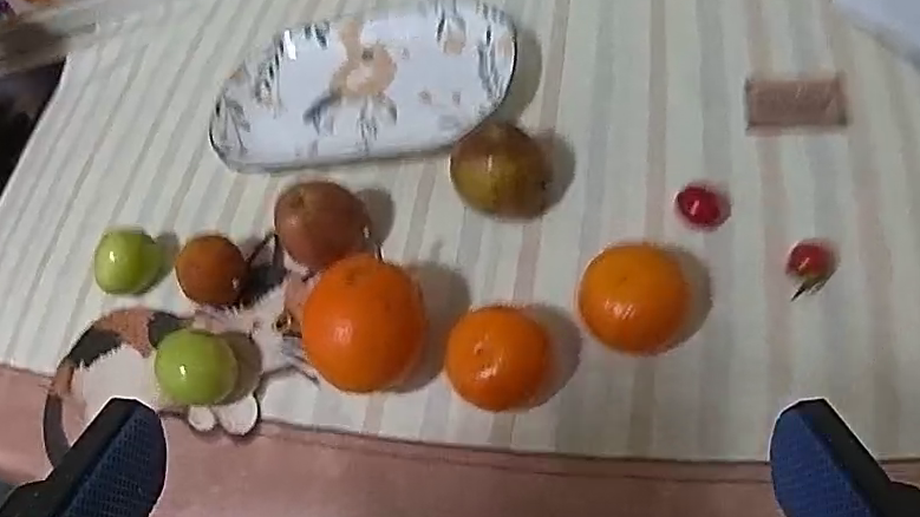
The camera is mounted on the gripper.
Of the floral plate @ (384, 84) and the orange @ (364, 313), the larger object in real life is the floral plate.
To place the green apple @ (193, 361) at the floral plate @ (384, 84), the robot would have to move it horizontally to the right in the image.
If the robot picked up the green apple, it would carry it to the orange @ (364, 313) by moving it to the right in the frame.
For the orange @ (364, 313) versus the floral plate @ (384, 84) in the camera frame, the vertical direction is down.
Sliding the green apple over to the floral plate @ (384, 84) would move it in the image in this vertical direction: up.
